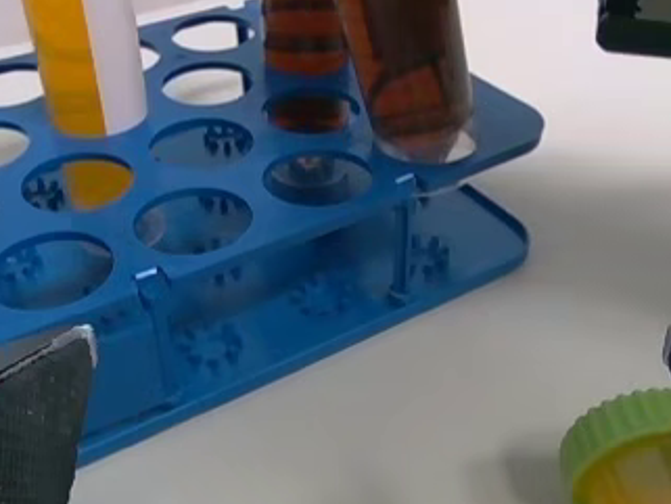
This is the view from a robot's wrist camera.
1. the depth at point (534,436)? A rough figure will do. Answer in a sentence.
Relative to the camera, point (534,436) sits at a depth of 19 cm.
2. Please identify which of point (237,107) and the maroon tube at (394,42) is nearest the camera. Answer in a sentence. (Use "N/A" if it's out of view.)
Between point (237,107) and the maroon tube at (394,42), the one more in the foreground is the maroon tube at (394,42).
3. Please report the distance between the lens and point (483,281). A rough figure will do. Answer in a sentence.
The z-distance from the camera to point (483,281) is 24 cm.
